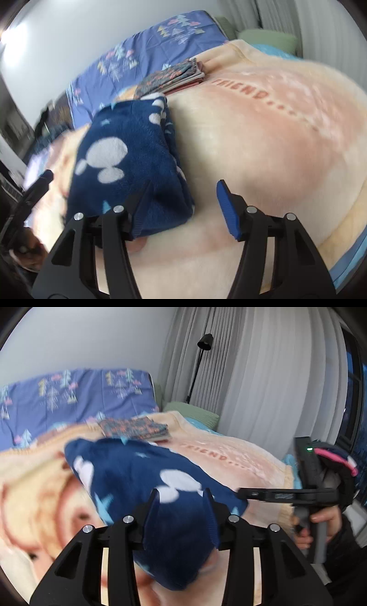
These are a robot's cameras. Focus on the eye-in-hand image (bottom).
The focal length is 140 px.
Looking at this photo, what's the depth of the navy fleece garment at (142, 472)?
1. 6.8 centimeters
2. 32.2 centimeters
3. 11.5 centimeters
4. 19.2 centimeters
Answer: 4. 19.2 centimeters
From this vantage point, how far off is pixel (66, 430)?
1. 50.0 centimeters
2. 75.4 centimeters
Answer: 1. 50.0 centimeters
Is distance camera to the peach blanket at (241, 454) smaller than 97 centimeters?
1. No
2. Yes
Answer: 2. Yes
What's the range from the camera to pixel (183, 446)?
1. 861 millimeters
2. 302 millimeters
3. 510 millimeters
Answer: 3. 510 millimeters
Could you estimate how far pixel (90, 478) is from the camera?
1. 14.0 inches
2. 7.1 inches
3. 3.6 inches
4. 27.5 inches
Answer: 2. 7.1 inches
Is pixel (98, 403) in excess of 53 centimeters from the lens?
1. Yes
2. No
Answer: 1. Yes
